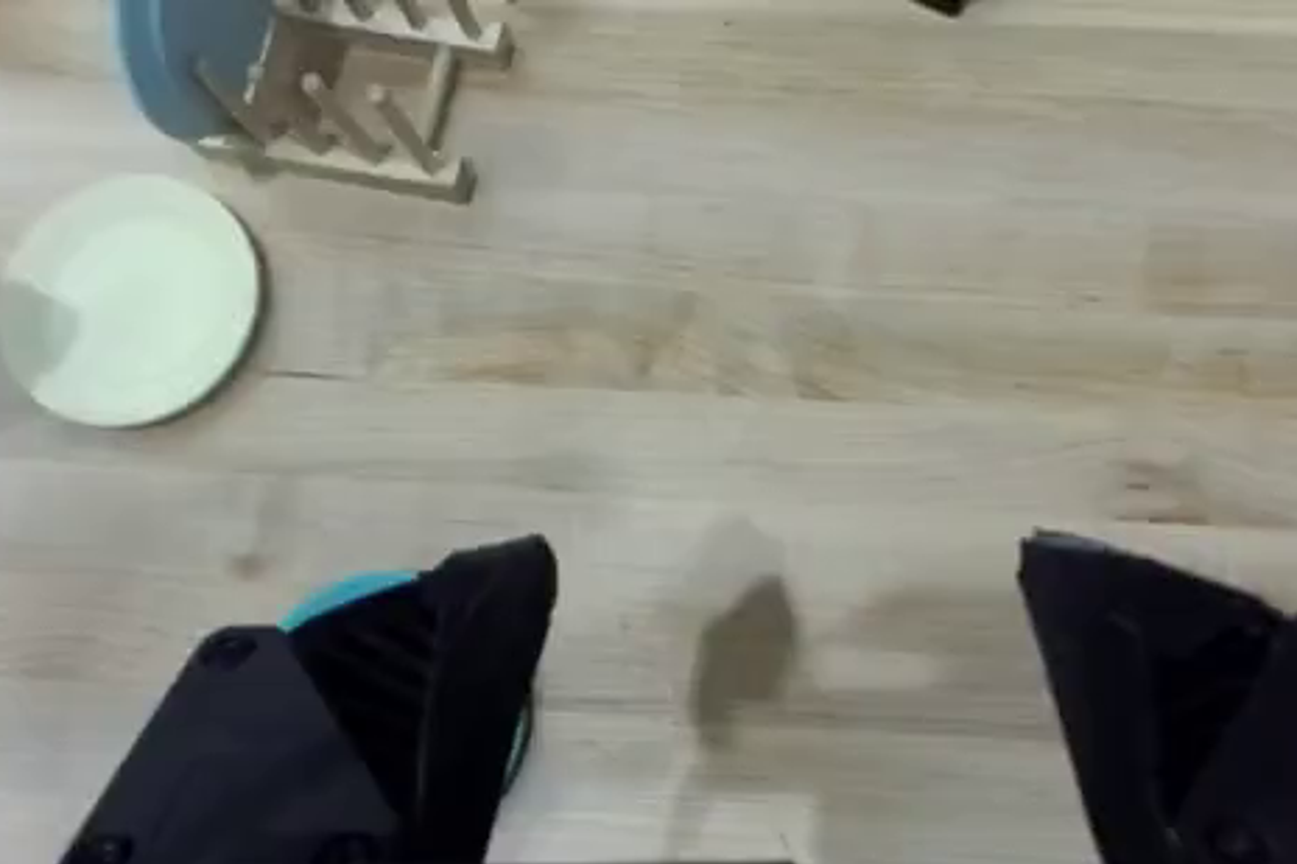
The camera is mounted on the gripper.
The physical width of the cream plate @ (132, 275) comes out to 118 millimetres.
